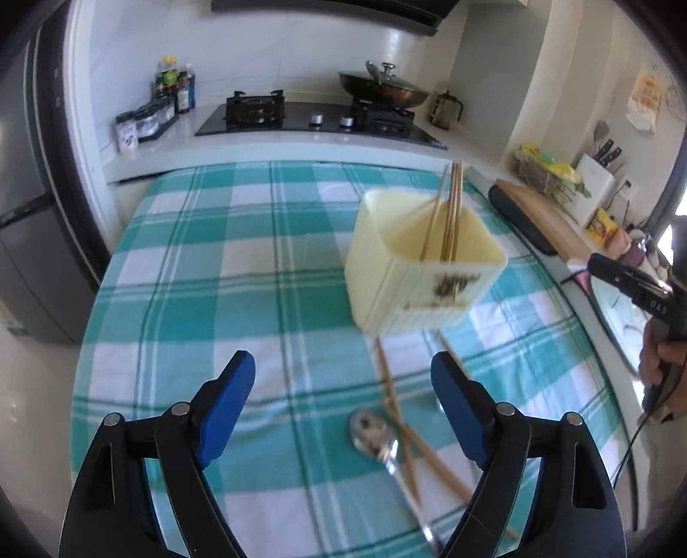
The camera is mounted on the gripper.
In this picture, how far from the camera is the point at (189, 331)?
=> 10.8 inches.
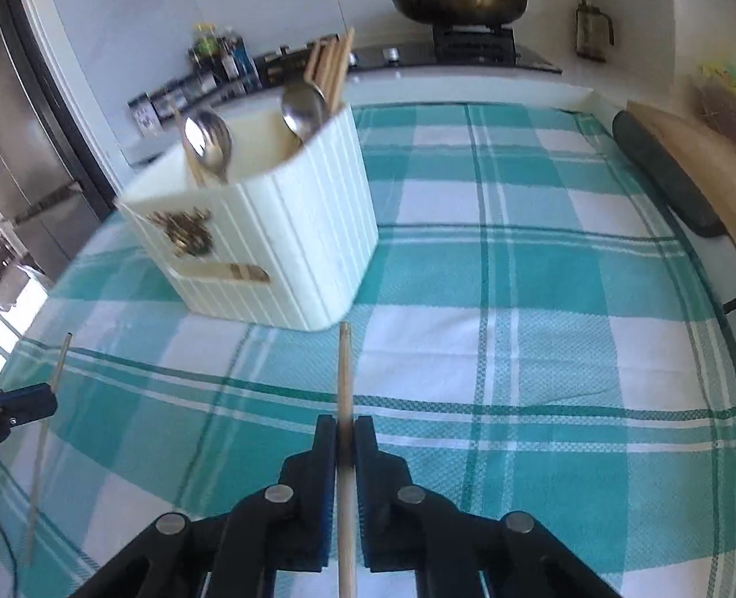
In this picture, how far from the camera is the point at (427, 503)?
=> 2.7 inches.
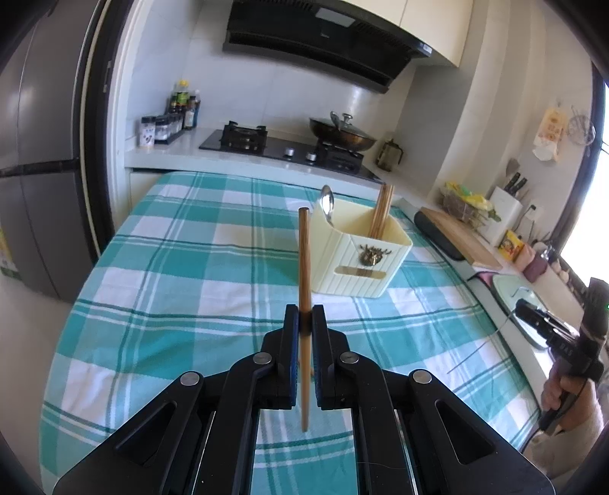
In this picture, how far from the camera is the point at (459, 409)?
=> 1.7 inches.
